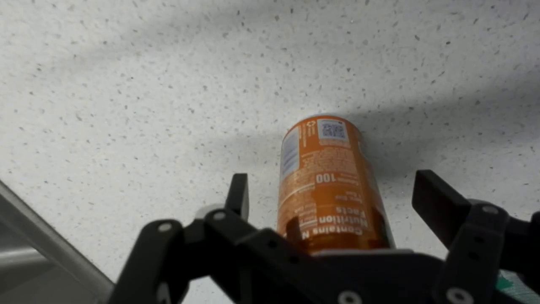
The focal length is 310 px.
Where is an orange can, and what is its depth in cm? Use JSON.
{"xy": [332, 221], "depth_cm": 13.5}
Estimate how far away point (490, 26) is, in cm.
16.3
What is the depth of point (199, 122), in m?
0.210
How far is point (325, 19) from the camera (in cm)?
16.5
